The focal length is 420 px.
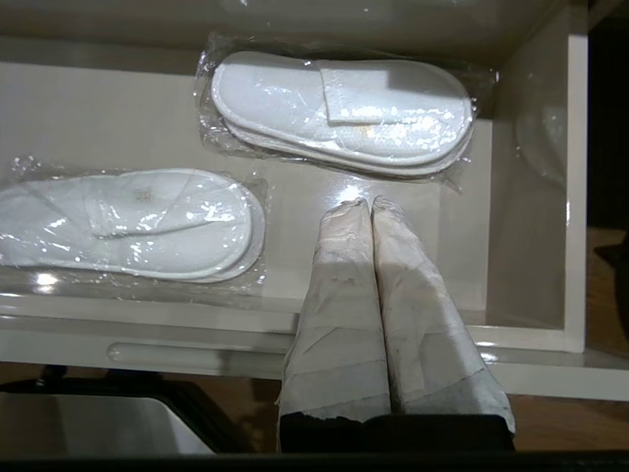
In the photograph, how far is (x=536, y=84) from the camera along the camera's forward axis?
0.346 m

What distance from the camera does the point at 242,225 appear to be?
430mm

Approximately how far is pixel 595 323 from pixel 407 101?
707 mm

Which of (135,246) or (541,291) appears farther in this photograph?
(135,246)

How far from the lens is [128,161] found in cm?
44.6

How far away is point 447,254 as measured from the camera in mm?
433

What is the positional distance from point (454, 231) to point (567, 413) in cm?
61.6

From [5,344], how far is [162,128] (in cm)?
26.1

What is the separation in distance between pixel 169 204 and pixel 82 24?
0.700 ft

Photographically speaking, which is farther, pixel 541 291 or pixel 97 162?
pixel 97 162

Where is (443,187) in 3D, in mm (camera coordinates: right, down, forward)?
(137, -52, 441)

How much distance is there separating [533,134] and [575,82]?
5.7 cm

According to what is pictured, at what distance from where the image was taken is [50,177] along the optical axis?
44.6 cm

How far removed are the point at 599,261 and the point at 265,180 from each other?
74.8 cm

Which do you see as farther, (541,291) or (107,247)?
(107,247)

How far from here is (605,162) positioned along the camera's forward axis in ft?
2.778

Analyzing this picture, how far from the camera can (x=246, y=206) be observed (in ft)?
1.419

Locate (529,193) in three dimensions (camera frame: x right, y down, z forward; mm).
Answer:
(180, -36, 343)

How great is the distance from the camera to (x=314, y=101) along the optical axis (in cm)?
41.6

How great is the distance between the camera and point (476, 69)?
433mm

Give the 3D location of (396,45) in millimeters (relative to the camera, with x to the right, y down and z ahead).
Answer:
(82, -191, 418)
